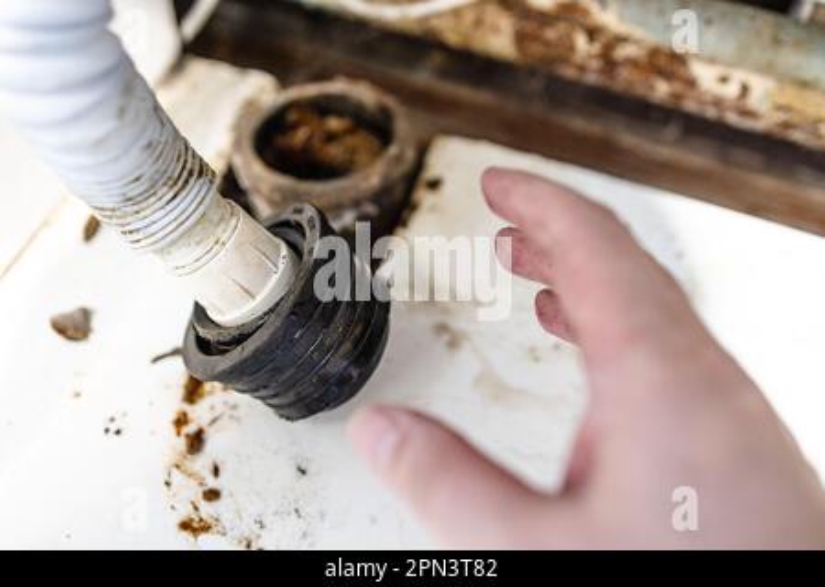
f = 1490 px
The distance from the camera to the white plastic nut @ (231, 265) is 18.7 inches.
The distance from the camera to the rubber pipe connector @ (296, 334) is 19.2 inches.
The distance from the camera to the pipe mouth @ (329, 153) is 23.6 inches.
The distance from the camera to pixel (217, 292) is 19.1 inches.
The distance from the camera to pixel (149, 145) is 16.9 inches.
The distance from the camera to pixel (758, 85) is 24.8 inches.
